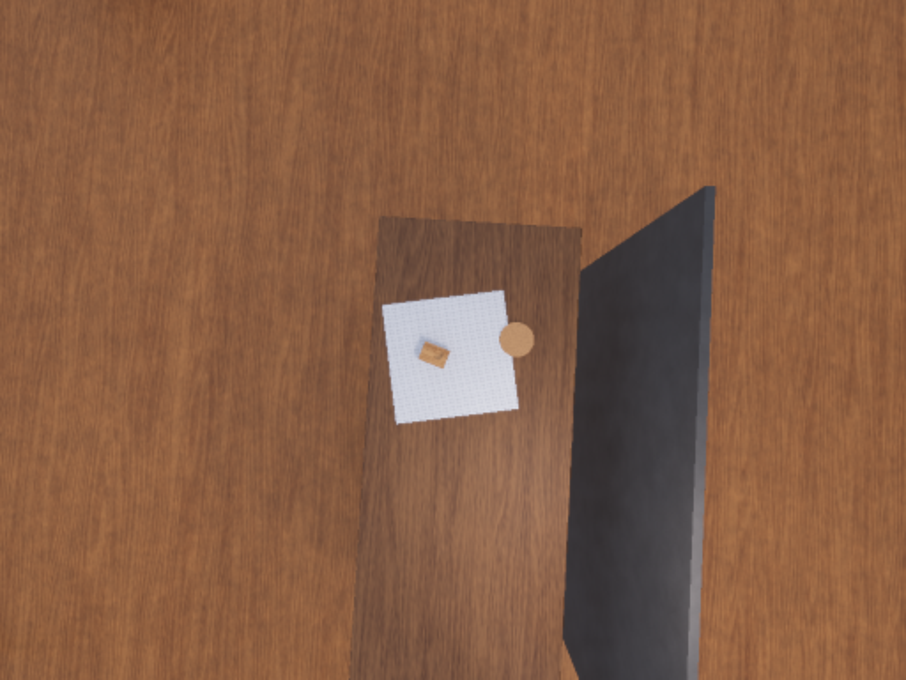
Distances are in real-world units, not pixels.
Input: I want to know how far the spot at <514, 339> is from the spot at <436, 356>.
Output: Approx. 8 inches.
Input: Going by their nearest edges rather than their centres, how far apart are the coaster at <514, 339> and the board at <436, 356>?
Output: Approx. 5 inches.
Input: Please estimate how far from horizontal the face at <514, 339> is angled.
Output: Approx. 0 degrees.
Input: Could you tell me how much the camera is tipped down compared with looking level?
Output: Approx. 88 degrees.
